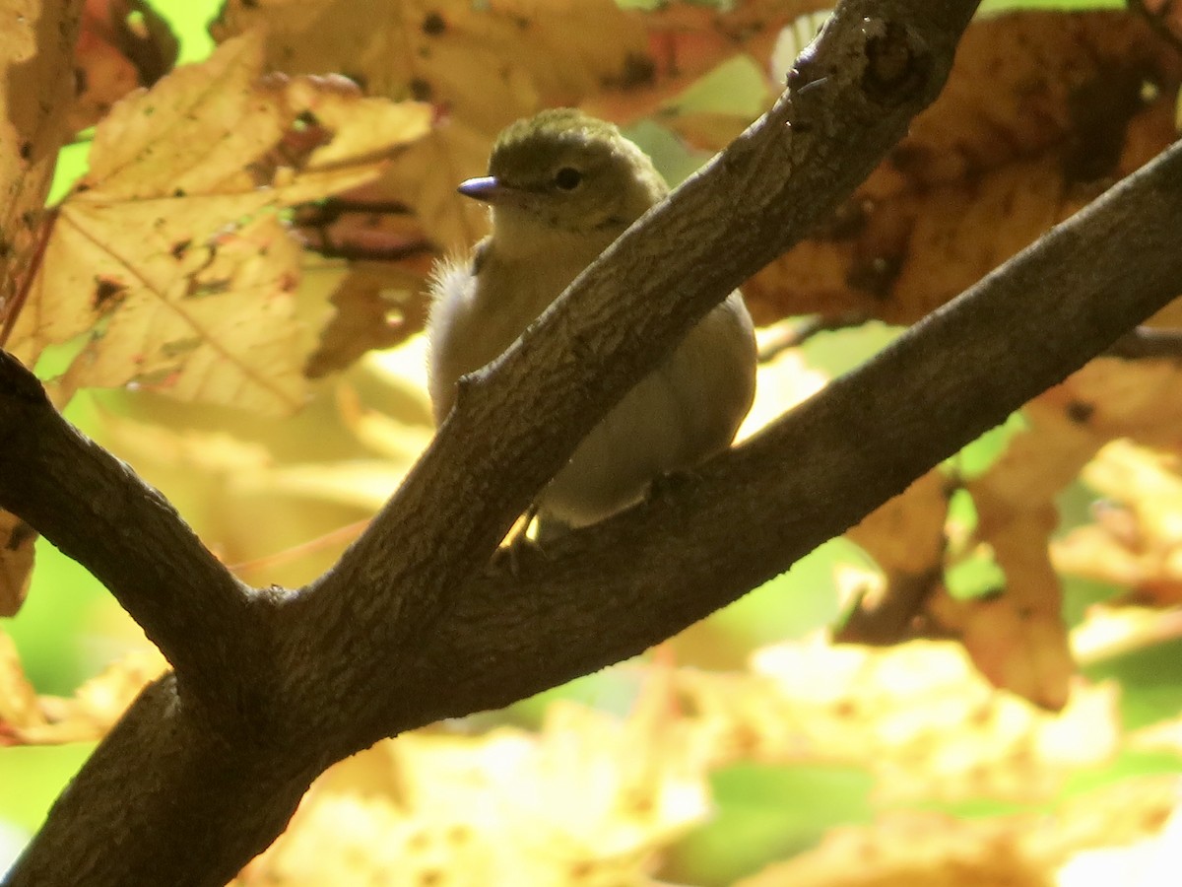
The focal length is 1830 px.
> open gripper how much for the small bird? Tell me briefly.
About 1.9 inches, judging by the image.
